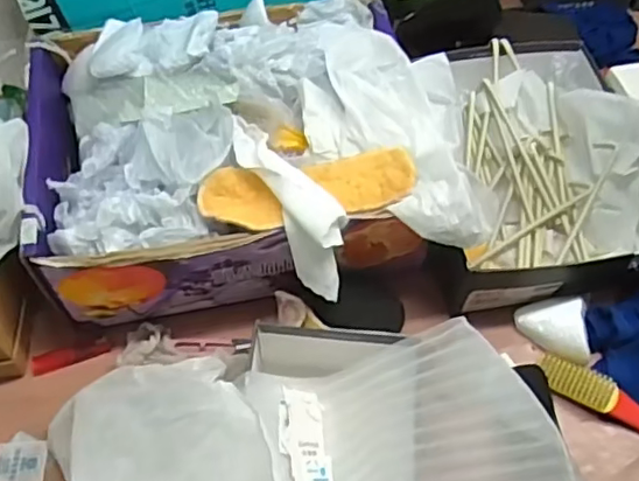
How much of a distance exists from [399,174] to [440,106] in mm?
82

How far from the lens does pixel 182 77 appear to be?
0.698m

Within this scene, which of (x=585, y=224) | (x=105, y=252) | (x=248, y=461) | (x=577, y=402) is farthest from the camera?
(x=585, y=224)

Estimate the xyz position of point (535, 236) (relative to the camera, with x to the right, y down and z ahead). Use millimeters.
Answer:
(245, -5, 758)

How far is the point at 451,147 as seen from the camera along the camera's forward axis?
25.29 inches

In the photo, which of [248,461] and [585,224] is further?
[585,224]

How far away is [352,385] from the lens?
0.652 metres

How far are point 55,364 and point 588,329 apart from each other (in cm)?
56.0

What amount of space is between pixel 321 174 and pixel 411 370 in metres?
0.203

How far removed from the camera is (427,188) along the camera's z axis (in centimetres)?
63.1

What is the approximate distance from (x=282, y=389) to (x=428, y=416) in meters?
0.139

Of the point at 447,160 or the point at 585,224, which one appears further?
the point at 585,224

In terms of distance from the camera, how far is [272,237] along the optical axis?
62.3cm

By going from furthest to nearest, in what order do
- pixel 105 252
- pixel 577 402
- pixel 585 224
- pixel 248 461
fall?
pixel 585 224, pixel 577 402, pixel 105 252, pixel 248 461

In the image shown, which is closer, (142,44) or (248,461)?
(248,461)

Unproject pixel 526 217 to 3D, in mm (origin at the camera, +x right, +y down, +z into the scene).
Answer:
(238, -26, 769)

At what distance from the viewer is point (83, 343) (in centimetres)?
71.4

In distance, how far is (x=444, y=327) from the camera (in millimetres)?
607

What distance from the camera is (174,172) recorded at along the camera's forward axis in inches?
24.94

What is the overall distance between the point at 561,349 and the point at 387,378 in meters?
0.193

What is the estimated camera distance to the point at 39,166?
649mm

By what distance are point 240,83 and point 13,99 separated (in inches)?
10.60

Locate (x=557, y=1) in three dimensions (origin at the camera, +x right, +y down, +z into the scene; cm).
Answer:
(35.1, -35.1, 98.9)
